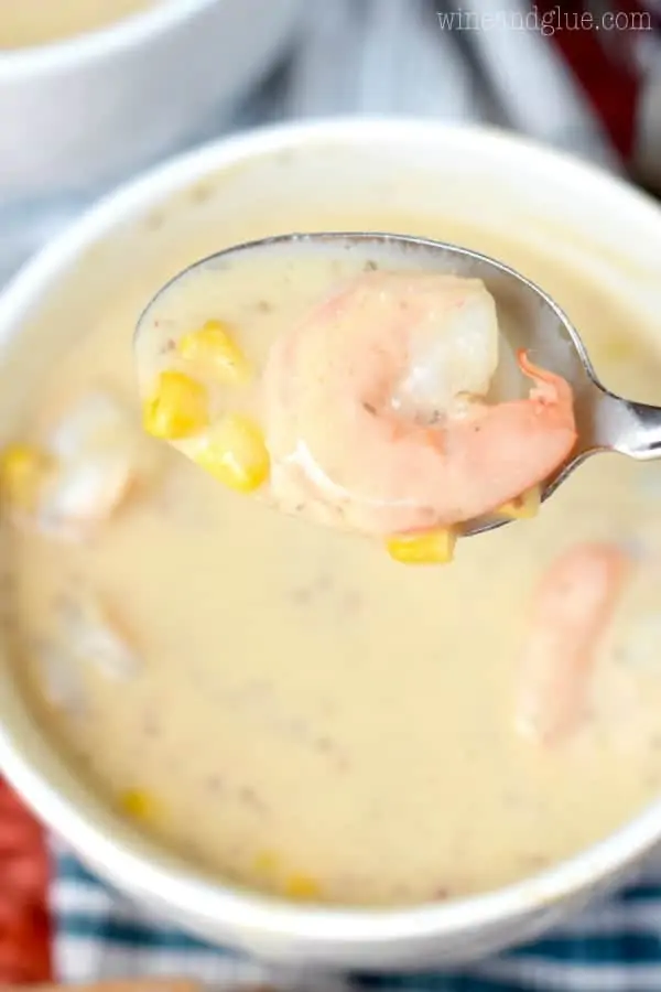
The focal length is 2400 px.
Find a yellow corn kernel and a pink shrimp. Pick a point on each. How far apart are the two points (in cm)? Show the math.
Yellow corn kernel: at (235, 453), depth ≈ 32.3 cm
Pink shrimp: at (394, 435), depth ≈ 31.3 cm
Offset across the image ≈ 2.1 cm
Depth offset = 32.3 − 31.3 = 1.0 cm
Total distance = √(offset across the image² + depth offset²) = √(2.1² + 1.0²) = 2.3 cm
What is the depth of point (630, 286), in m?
0.370
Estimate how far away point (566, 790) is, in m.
0.330
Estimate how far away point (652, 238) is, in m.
0.360
